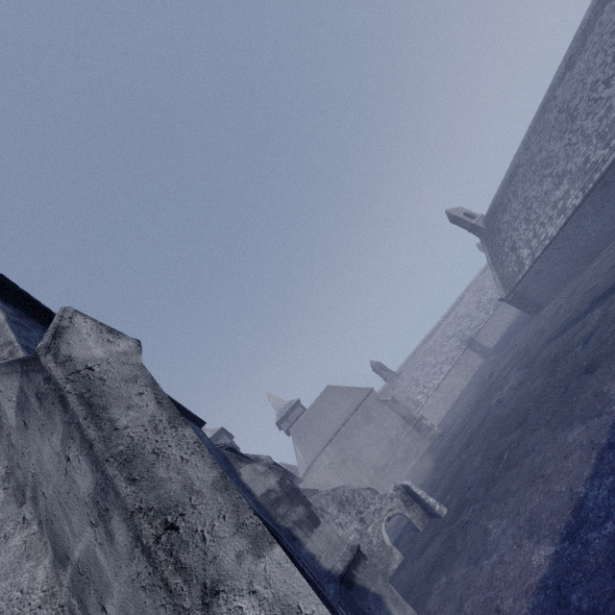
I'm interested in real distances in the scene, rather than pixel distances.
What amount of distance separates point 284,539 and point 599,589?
4.57 metres

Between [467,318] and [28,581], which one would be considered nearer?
[28,581]

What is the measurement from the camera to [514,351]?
25156 mm

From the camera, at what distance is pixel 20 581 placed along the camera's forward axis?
6.89ft

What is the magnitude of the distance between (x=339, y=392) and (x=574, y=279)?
922 inches

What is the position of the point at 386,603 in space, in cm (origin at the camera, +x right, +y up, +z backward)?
(177, -663, -688)

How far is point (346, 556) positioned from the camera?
7414 mm

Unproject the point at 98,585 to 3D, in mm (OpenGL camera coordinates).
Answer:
(-1145, -1524, -1685)

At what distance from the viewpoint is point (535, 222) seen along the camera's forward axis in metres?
24.5

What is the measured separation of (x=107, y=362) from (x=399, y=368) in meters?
53.2

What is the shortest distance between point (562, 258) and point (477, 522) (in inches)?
885

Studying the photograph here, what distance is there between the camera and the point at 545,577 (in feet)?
17.4

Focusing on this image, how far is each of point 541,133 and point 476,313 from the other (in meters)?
32.5

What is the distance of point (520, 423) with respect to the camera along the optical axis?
11891 mm

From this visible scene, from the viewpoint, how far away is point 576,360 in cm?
1111

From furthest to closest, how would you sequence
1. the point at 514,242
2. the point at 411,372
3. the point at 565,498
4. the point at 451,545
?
the point at 411,372 → the point at 514,242 → the point at 451,545 → the point at 565,498

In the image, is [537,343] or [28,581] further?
[537,343]

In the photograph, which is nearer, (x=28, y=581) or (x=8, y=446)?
(x=28, y=581)

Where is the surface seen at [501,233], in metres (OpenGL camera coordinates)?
(18.57, 7.14, -29.48)

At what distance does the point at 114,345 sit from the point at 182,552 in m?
1.48

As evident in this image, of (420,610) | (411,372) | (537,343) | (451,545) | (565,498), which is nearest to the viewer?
(565,498)

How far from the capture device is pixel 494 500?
9258 millimetres

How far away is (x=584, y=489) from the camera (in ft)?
19.5
